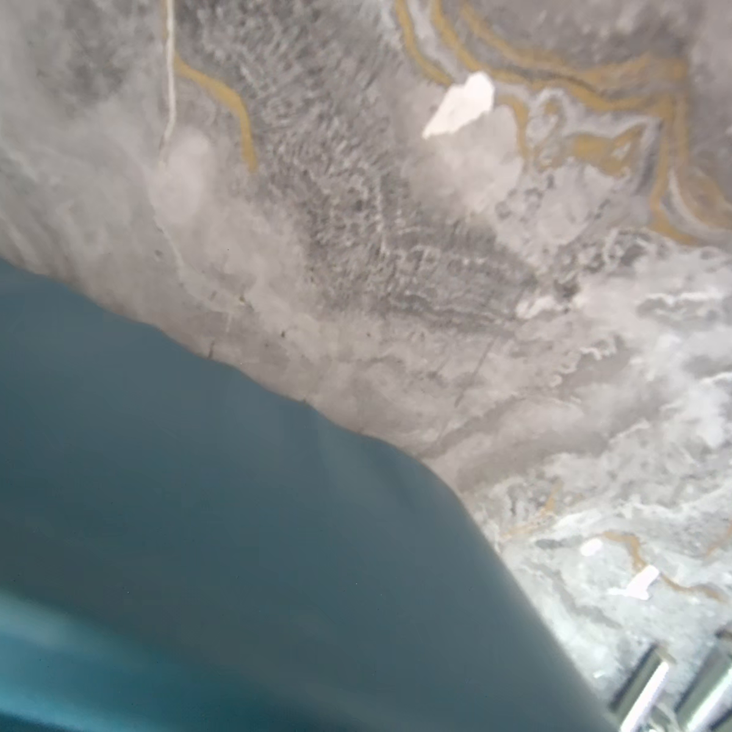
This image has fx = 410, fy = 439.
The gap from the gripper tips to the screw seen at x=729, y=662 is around 11.7 centimeters.
